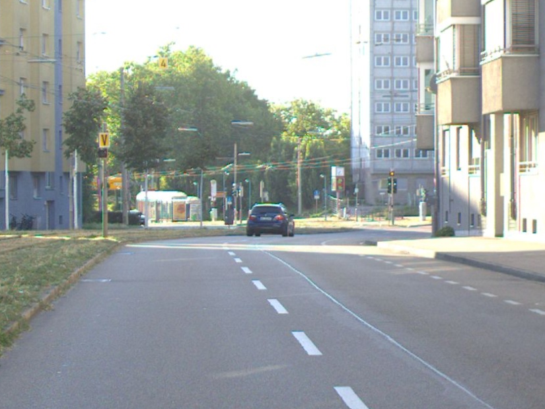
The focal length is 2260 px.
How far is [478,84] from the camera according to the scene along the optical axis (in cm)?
6303

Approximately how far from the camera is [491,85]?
62998 mm

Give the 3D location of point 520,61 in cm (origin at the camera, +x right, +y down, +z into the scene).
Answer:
(575, -331, 5266)

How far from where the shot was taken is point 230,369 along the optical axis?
1807 cm

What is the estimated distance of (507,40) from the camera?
5566 centimetres

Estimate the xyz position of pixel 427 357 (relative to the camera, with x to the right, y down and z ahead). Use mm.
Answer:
(1305, 1280, 19119)

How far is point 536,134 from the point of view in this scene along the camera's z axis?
56503 millimetres

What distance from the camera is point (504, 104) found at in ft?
182

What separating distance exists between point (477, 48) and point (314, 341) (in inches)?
1687

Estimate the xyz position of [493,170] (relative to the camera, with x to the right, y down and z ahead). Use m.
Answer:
(6.44, -0.99, 66.13)

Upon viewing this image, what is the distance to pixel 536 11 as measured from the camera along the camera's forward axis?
52.7m

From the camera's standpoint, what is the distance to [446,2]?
7837cm

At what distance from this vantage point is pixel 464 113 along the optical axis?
64257mm

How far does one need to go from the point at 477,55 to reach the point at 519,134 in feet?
11.7
